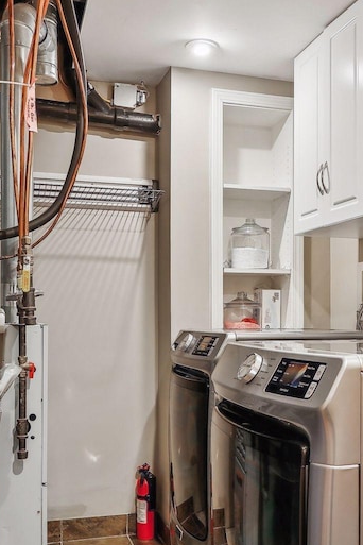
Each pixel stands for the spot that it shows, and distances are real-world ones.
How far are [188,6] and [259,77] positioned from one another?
84 centimetres

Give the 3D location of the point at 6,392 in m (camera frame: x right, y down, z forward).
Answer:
(-0.60, 0.42, 2.20)

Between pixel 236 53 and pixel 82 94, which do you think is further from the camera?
pixel 236 53

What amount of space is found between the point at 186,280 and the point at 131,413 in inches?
32.6

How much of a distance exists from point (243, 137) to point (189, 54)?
25.1 inches

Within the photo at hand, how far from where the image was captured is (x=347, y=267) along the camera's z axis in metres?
3.07

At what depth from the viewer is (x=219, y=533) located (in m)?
1.72

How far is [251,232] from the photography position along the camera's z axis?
3442 millimetres

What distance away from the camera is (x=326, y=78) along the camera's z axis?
2693 millimetres

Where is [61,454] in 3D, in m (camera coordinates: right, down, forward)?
(-0.64, 0.97, 3.36)

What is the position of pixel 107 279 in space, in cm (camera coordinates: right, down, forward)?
(-40, 5, 349)

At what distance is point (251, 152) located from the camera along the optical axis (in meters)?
3.62

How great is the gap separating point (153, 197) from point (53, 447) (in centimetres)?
145

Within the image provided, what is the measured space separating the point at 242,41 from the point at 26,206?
55.0 inches

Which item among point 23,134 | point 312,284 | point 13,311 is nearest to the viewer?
point 23,134

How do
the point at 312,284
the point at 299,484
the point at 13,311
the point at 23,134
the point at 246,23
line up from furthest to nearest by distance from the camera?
1. the point at 312,284
2. the point at 246,23
3. the point at 13,311
4. the point at 23,134
5. the point at 299,484

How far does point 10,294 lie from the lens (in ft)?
7.83

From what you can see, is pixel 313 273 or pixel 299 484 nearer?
pixel 299 484

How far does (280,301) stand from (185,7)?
150cm

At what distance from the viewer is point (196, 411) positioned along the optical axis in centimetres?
248

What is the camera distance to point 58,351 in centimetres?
340

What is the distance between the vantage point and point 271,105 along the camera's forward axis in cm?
341

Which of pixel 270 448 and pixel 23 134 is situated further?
pixel 23 134
